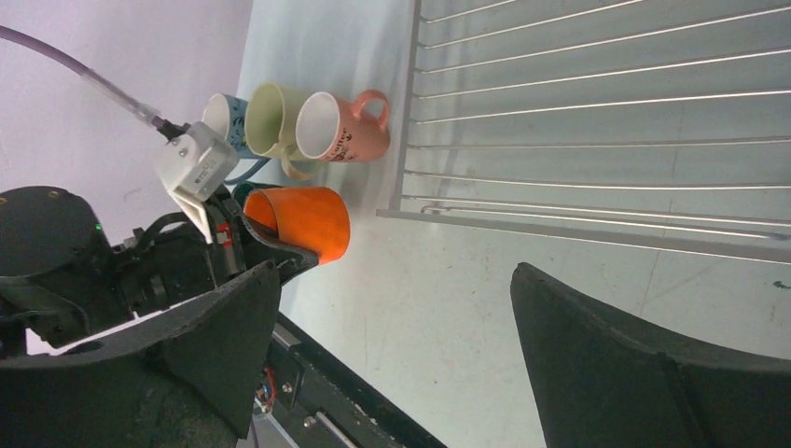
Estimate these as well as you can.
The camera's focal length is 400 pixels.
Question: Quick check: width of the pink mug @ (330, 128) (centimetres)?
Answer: 6.3

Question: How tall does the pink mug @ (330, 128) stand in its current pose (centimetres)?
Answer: 8.7

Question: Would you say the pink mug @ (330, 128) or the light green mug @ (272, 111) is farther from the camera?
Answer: light green mug

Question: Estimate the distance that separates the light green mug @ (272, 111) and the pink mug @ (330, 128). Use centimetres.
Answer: 13.2

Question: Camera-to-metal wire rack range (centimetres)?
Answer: 29.0

